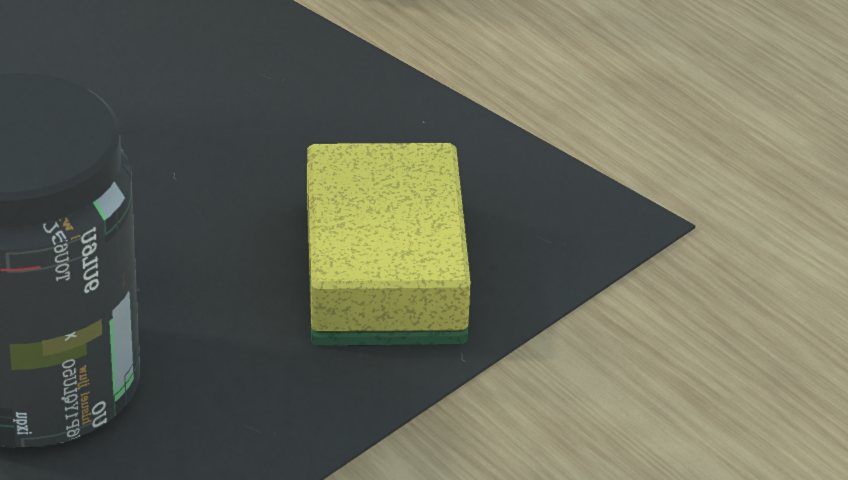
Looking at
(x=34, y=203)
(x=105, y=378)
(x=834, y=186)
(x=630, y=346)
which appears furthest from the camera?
(x=834, y=186)

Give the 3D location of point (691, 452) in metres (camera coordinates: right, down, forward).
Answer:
(0.096, 0.076, 0.974)

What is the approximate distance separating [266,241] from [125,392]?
11.5 cm

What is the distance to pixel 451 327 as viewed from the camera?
1009 mm

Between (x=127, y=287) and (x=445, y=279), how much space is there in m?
0.122

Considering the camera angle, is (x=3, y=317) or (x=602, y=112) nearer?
(x=3, y=317)

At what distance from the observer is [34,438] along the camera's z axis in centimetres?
95.3

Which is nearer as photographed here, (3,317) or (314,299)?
(3,317)

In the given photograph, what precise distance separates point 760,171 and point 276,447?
0.258m

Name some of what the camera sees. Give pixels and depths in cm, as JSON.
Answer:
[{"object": "sponge", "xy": [386, 245], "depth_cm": 101.3}]

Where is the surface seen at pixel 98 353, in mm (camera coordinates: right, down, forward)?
(-113, 39, 945)

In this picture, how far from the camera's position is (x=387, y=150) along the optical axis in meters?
1.060

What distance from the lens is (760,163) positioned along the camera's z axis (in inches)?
43.88

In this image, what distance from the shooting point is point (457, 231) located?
40.19 inches

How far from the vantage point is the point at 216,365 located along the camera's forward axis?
100.2 centimetres

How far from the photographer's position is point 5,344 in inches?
36.46

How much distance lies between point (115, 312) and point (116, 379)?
0.097 feet

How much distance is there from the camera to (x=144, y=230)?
1.065 m
